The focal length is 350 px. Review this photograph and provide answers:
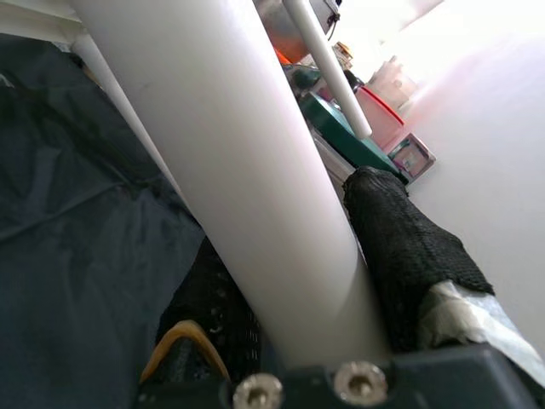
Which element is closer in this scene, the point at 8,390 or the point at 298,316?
the point at 298,316

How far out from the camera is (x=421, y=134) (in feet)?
2.953

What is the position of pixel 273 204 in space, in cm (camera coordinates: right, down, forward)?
(0.0, 0.1, 6.1)

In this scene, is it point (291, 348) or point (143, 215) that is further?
point (143, 215)

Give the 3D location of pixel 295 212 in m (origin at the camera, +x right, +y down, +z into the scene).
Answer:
(0.004, 0.002, 0.062)

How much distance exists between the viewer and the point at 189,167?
2.42 inches

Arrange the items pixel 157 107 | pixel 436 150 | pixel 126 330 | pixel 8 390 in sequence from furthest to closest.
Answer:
1. pixel 436 150
2. pixel 126 330
3. pixel 8 390
4. pixel 157 107

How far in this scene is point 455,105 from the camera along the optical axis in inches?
34.02

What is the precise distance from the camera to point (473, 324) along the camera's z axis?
6.7 centimetres

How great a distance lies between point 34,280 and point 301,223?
1.143ft

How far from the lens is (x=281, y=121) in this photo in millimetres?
62

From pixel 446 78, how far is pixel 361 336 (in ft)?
3.768

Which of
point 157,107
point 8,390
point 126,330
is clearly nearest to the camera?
point 157,107

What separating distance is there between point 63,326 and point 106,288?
59mm

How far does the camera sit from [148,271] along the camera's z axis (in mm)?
418

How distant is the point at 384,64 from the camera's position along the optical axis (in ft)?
4.055

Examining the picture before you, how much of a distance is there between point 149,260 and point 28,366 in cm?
17.3

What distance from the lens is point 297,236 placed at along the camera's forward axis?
63 millimetres

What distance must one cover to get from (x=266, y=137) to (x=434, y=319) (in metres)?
0.048

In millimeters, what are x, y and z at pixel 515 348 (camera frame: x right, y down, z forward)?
(46, 28, 65)

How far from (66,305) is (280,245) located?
1.110ft

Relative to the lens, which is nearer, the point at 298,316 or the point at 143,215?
the point at 298,316

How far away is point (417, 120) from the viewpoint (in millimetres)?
986
